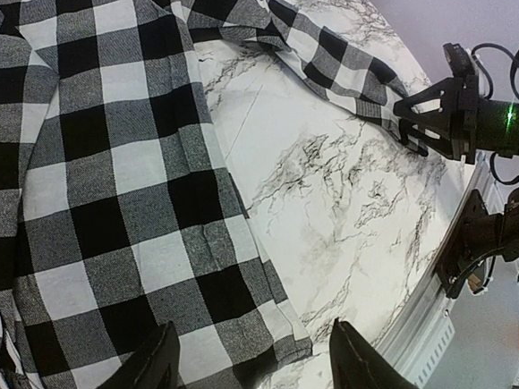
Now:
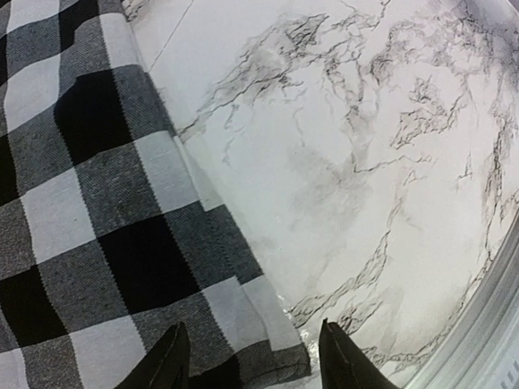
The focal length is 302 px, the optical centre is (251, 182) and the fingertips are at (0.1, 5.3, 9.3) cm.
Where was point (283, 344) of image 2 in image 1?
[300, 336]
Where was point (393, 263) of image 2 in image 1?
[351, 294]
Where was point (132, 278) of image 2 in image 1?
[217, 301]
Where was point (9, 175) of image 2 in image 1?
[119, 228]
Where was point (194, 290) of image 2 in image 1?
[253, 307]
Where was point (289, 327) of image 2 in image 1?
[303, 327]
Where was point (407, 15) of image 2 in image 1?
[374, 134]
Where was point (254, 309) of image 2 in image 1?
[285, 317]
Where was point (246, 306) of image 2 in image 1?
[281, 315]
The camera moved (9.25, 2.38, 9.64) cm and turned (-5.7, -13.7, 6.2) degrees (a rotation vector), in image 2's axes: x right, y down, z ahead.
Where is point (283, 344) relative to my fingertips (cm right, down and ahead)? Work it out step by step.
In image 1: (300, 336)
Lens distortion: noticeable, but triangulation still works here
With the camera's turn undone = (300, 336) rotated by (5.7, 13.7, -6.2) degrees = (390, 300)
Parallax in x = 390 - 283 = 107 px
Pixels from centre = 390 - 251 = 139 px
Depth = (focal length * move right - pixels from centre * move ahead) / parallax = (302 * 9.25 - 139 * 9.64) / 107 = (2793.5 - 1339.96) / 107 = 1453.54 / 107 = 13.6 cm
Right of the camera: about 1.6 cm
Down from the camera: about 8.1 cm
From the fingertips = (right, down, depth) - fingertips = (1.6, 8.1, 13.6) - (0.1, 5.3, 9.3) = (1.5, 2.8, 4.3) cm
Would the fingertips close on that exact spot? no
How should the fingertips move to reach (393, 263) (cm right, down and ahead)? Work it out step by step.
In image 1: (351, 294)
Lens distortion: too large to triangulate
Depth by eye: about 15.7 cm
Right of the camera: about 8.2 cm
Down from the camera: about 4.7 cm
From the fingertips = (right, down, depth) - fingertips = (8.2, 4.7, 15.7) - (0.1, 5.3, 9.3) = (8.1, -0.6, 6.4) cm
Would the fingertips close on that exact spot? no
